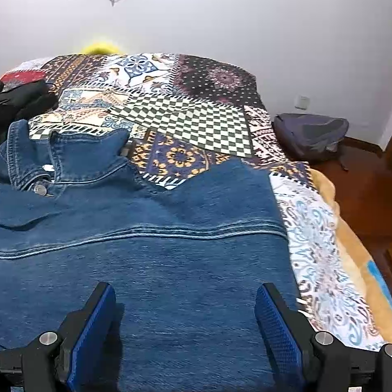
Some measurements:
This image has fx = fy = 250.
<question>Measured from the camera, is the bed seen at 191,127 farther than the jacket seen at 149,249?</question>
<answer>yes</answer>
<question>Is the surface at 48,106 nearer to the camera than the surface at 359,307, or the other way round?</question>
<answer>the surface at 359,307</answer>
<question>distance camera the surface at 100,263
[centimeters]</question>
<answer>15.0cm</answer>
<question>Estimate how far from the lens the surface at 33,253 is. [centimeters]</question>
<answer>17.3cm</answer>
